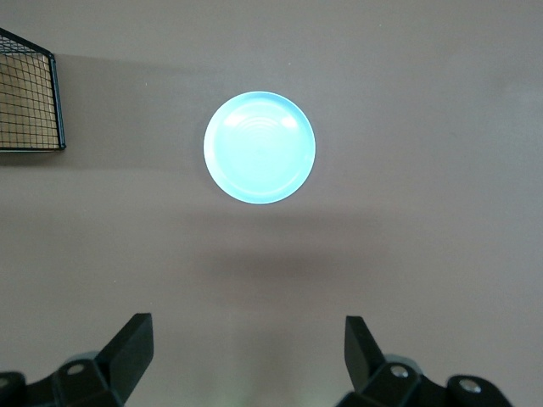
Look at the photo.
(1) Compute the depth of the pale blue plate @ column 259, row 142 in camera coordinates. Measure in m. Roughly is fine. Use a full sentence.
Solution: The pale blue plate @ column 259, row 142 is at a depth of 0.56 m.
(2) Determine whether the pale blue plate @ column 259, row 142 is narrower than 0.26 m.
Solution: Yes
